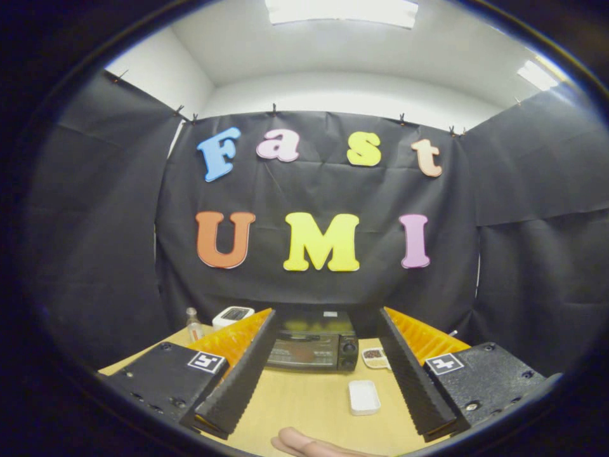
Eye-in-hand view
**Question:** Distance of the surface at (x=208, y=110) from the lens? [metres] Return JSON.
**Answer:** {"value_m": 1.010}

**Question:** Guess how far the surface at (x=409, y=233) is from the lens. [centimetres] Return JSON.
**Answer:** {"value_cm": 84.1}

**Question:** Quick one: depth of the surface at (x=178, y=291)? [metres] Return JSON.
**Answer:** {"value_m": 0.851}

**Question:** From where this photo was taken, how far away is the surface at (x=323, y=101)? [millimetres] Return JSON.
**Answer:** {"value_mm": 959}

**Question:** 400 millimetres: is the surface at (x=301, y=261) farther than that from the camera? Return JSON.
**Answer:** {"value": true}

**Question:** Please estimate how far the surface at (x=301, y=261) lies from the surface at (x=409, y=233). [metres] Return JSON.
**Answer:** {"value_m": 0.504}

